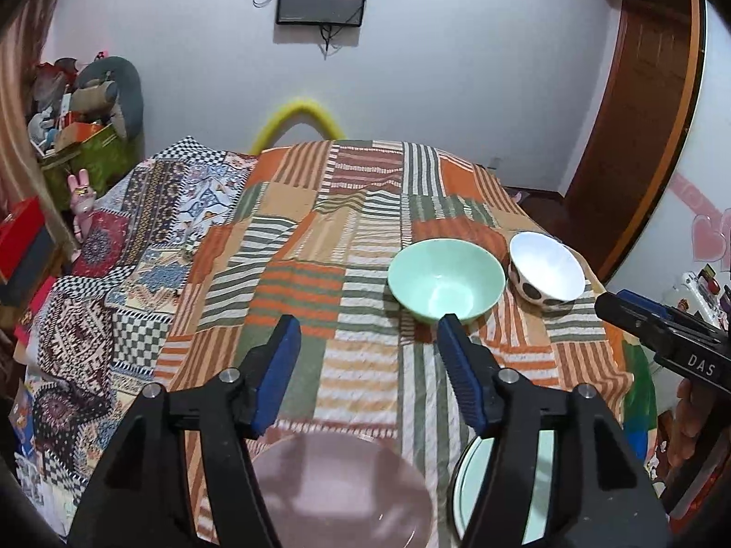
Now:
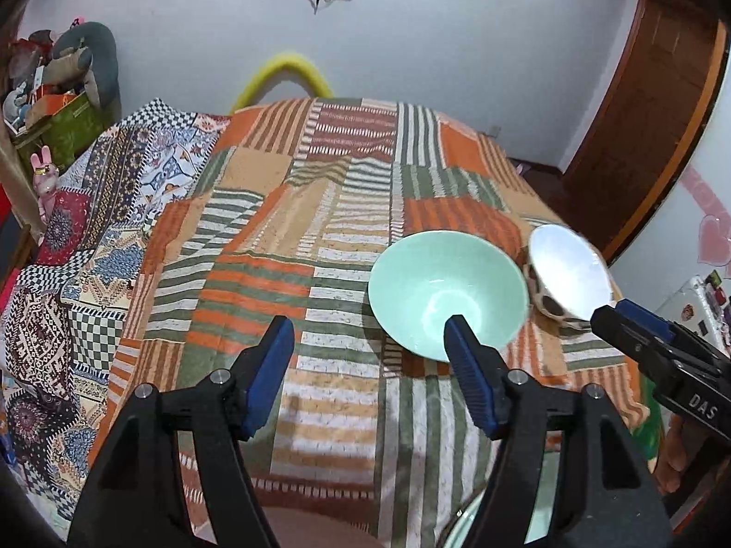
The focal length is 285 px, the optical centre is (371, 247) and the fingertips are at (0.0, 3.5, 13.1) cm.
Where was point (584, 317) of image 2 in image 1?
[563, 299]
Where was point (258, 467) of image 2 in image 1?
[302, 415]
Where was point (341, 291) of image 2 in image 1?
[367, 285]
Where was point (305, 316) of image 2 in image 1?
[340, 302]
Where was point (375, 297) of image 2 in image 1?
[393, 286]
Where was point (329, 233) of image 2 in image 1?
[355, 245]
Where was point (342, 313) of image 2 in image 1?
[369, 300]
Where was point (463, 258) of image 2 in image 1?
[458, 258]
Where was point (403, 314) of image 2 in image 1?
[414, 298]
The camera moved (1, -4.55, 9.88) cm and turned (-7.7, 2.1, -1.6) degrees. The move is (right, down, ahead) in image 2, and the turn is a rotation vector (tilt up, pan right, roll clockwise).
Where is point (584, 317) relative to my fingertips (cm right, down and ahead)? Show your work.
Match in image 1: (563, 299)
Lens distortion: too large to triangulate
Depth ≈ 23.7 cm
Right of the camera ≈ 23.1 cm
Down from the camera ≈ 7.6 cm
From the fingertips = (right, down, depth) − fingertips = (23.1, 7.6, 23.7) − (0.0, 3.5, 13.1) = (23.1, 4.1, 10.6) cm
Between the fingers? no
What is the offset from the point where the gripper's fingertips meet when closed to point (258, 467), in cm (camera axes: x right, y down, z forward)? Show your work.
Match in image 1: (302, 415)
Lens distortion: too large to triangulate
Depth ≈ 16.4 cm
Right of the camera ≈ -9.0 cm
Down from the camera ≈ 17.7 cm
From the fingertips = (right, down, depth) − fingertips = (-9.0, 17.7, 16.4) − (0.0, 3.5, 13.1) = (-9.0, 14.2, 3.3) cm
Between the fingers? no
